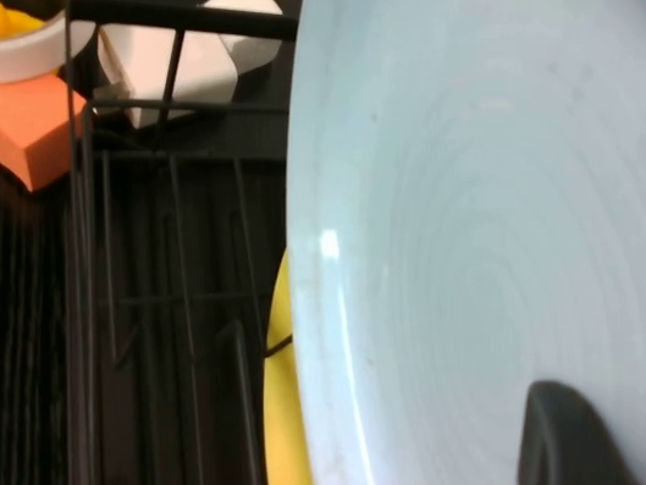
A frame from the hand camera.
Q: Looking at this photo, is the point at 228,21 or the plate seen at 490,178 farther from where the picture was taken?
A: The point at 228,21.
Q: how far away is the point at 174,468 from the camera in this shot
A: 29.6 cm.
Q: The point at 512,28 and the point at 39,273: which is further from the camera?
A: The point at 39,273.
Q: Estimate the true distance between the plate seen at 490,178 and the point at 252,298.
A: 19.6 cm.
Q: How far back from the lens is the point at 97,330?
A: 29.2 cm.
Q: Say whether the point at 507,92 is located less than 30 cm from the camera that shot this.
A: Yes.
Q: What's the distance to the point at 252,298 from the camera position?
A: 33.3 cm.
